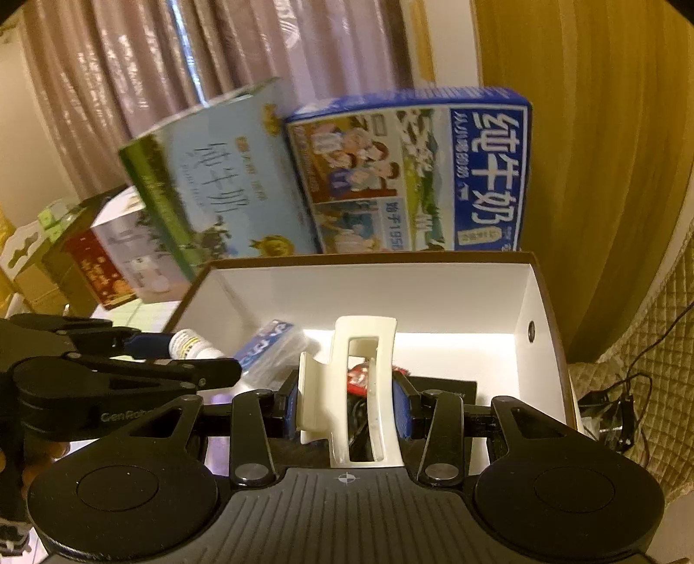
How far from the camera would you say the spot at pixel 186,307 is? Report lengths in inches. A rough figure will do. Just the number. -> 12
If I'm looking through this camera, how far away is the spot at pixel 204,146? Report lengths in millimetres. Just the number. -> 306
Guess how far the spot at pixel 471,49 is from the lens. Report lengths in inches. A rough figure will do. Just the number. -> 13
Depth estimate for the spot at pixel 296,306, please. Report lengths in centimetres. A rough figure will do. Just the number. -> 37
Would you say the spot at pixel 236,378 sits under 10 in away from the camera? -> Yep
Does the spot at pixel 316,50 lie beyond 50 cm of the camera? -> Yep
